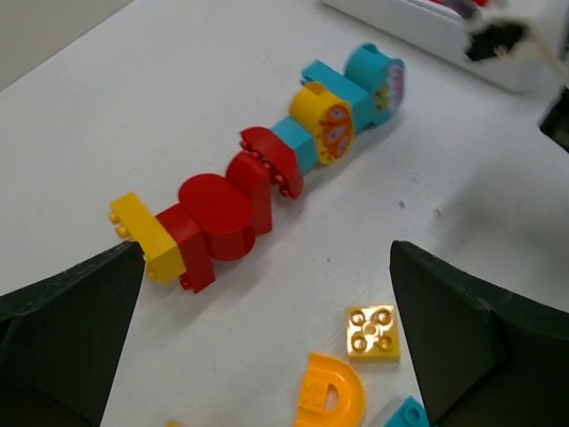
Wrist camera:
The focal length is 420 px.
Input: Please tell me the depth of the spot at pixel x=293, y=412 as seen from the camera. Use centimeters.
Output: 26.1 cm
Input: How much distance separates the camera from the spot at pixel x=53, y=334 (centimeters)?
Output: 9.4 cm
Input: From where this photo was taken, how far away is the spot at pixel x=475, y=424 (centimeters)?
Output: 8.7 cm
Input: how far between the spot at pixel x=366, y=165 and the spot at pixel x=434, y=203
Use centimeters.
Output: 6.3 cm
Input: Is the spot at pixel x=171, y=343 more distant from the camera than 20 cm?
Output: Yes
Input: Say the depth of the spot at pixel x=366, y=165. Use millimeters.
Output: 343 mm
